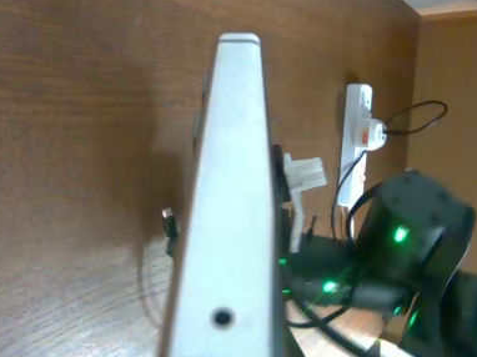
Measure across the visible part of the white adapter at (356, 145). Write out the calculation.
Real size ≈ 5.8 cm
Endpoints: (342, 144), (378, 148)
Size in the image = √((378 − 342)² + (148 − 144)²) = 36 px
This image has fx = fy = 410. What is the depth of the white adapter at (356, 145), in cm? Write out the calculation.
Depth = focal length × real size / size in the image = 410 × 5.8 / 36 = 66.1 cm
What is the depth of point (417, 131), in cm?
99.5
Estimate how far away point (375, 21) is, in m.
0.734
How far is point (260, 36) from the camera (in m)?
0.463
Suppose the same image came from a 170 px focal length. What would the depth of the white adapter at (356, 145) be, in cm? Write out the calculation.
Depth = focal length × real size / size in the image = 170 × 5.8 / 36 = 27.4 cm
